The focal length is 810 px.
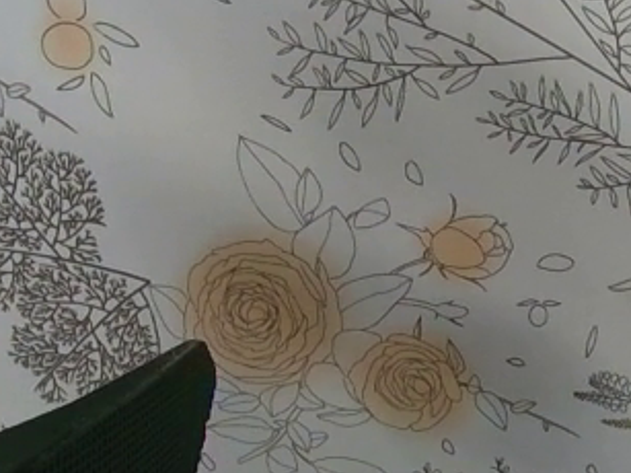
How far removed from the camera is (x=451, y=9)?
17.6cm

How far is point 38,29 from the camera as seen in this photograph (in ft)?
0.66

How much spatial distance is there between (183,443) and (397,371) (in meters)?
0.08

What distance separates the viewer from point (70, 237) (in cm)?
21.5

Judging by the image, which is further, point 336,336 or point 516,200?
point 336,336

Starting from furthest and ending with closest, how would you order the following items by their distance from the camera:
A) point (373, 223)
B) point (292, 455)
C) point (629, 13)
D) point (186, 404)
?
point (292, 455) > point (373, 223) > point (629, 13) > point (186, 404)

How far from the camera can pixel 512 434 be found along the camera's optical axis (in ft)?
0.66

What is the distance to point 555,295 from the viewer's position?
0.19 meters

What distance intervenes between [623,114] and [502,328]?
58 millimetres

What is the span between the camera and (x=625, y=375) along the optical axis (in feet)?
0.62

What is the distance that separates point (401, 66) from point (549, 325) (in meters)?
0.07

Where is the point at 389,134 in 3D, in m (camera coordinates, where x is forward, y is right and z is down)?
(0.187, 0.017, -0.023)

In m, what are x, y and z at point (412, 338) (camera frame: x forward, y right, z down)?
(0.199, 0.024, 0.025)

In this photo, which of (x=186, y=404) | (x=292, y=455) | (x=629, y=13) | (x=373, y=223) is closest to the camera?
(x=186, y=404)

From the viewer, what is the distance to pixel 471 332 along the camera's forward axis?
0.20 meters

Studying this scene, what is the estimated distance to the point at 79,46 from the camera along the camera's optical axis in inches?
7.88

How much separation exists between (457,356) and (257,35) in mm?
90

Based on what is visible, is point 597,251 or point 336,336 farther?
point 336,336

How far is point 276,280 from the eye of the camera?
8.03 inches

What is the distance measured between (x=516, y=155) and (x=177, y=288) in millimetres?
91

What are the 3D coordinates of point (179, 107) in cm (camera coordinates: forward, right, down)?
(19.8, -3.1, -3.0)

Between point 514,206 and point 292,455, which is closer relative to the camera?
point 514,206

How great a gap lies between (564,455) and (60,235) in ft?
0.46
